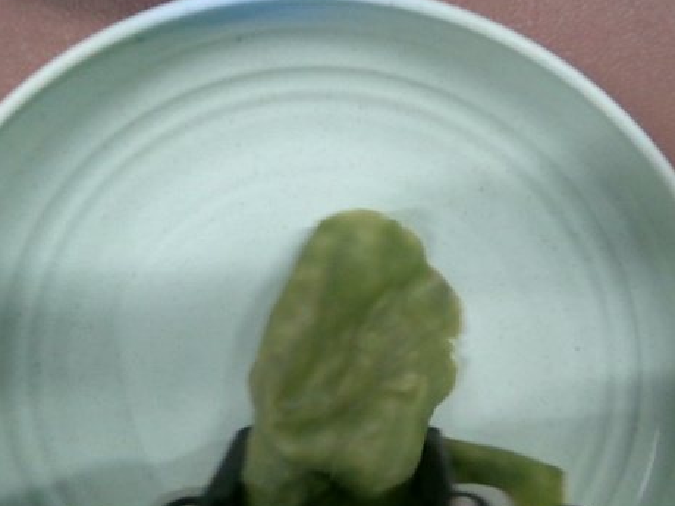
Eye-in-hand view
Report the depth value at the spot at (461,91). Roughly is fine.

13 cm

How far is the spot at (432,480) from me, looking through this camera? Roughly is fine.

13 cm

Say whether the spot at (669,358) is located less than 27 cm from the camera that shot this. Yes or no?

Yes

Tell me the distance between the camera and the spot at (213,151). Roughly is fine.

14 cm

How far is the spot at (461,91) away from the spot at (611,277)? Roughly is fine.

6 cm

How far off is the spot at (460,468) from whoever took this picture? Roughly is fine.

14 cm

